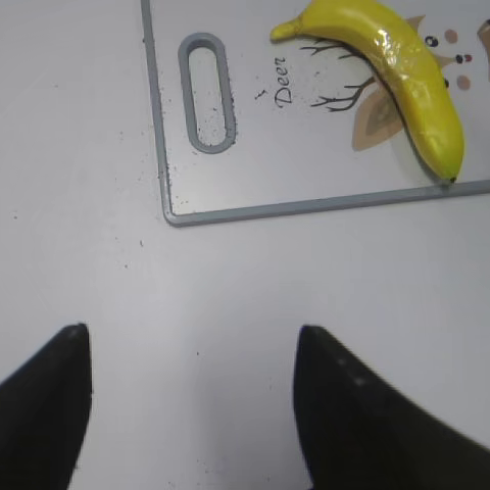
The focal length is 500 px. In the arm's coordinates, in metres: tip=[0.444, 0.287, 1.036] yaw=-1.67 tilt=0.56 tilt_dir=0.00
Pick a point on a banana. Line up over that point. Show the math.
Banana: at (362, 25)
Where the gripper would land: (208, 341)
Gap right in the picture ≈ 0.121 m
Gap up in the picture ≈ 0.243 m
Picture right, in the arm's axes = (cos(yaw), sin(yaw)) = (cos(-1.67), sin(-1.67)) = (-0.099, -0.995)
Picture up, in the arm's axes = (-sin(yaw), cos(yaw)) = (0.995, -0.099)
Move = gap right · picture right + gap up · picture up = 0.121 · (-0.099, -0.995) + 0.243 · (0.995, -0.099) = (0.230, -0.144) m
Goal = tip + move = (0.444, 0.287) + (0.230, -0.144) = (0.674, 0.143) m
Length of the move = √(0.230² + (-0.144)²) = 0.271 m
Lined up before moving (within 0.02 m)? 0.271 ≥ 0.02, so no
